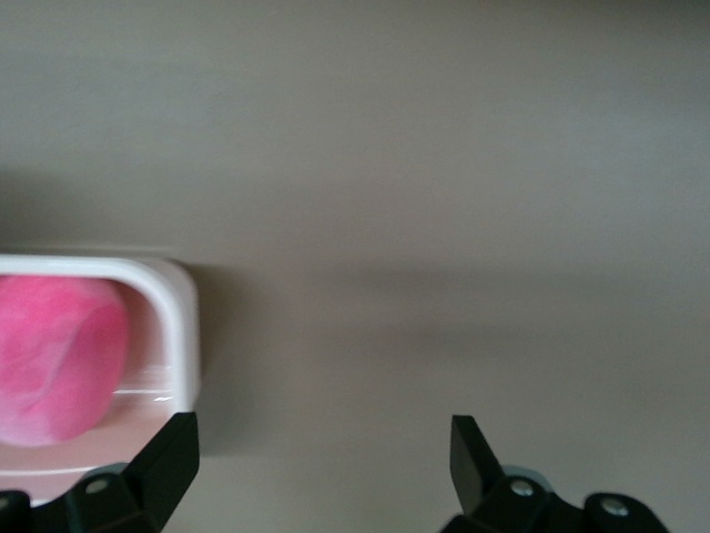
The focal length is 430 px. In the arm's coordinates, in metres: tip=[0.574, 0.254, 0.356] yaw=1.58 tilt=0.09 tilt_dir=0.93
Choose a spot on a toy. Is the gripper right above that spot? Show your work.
Toy: at (61, 355)
Where the gripper would land: (323, 267)
Error right in the image ≈ -0.259 m
Error up in the image ≈ -0.066 m
Image right, in the arm's axes = (cos(yaw), sin(yaw)) = (cos(1.58), sin(1.58)) = (-0.009, 1.000)
Image up, in the arm's axes = (-sin(yaw), cos(yaw)) = (-1.000, -0.009)
Move = error right · image right + error up · image up = -0.259 · (-0.009, 1.000) + (-0.066) · (-1.000, -0.009) = (0.068, -0.258) m
Target = tip + move = (0.574, 0.254) + (0.068, -0.258) = (0.642, -0.004) m
Distance to move = √(0.068² + (-0.258)²) = 0.267 m
Lined up (within 0.02 m)? 0.267 ≥ 0.02, so no
